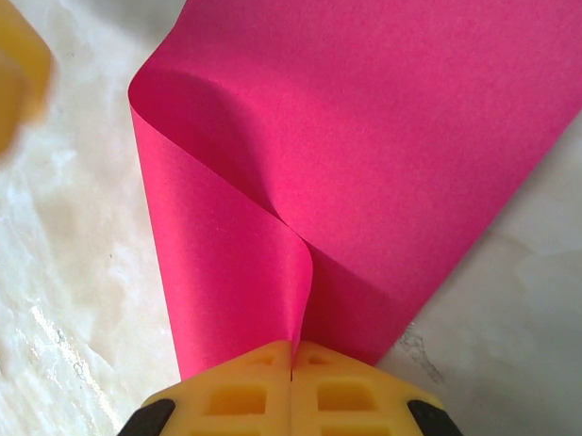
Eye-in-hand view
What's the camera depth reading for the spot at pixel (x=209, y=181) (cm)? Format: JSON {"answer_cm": 9.8}
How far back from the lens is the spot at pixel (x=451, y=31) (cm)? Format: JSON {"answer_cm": 7.1}
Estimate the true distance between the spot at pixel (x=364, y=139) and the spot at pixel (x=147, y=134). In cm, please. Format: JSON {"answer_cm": 6.5}
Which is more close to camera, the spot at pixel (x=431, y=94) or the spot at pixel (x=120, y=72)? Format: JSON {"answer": "spot at pixel (x=431, y=94)"}
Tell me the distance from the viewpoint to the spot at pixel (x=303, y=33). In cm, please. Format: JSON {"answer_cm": 8.5}
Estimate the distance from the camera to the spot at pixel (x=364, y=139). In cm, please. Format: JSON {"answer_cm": 8.0}
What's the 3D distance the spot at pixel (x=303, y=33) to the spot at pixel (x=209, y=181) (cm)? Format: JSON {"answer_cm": 4.3}
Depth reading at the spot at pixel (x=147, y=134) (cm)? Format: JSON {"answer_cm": 10.9}
